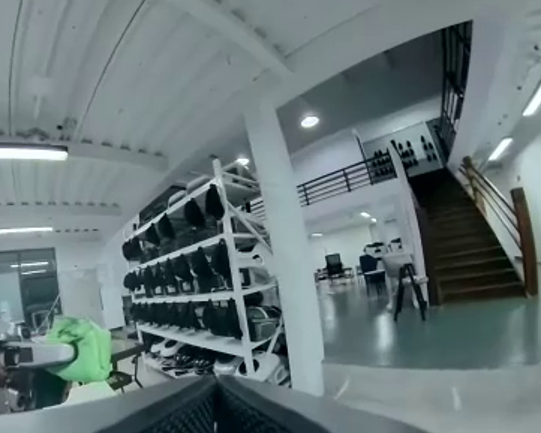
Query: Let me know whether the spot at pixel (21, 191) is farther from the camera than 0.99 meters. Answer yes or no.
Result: yes
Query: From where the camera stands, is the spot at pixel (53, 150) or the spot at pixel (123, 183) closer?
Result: the spot at pixel (53, 150)
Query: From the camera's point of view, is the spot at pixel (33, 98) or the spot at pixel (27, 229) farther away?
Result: the spot at pixel (27, 229)
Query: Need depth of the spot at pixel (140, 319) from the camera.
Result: about 2.3 meters
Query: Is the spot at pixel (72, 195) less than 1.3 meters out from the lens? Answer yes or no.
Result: no
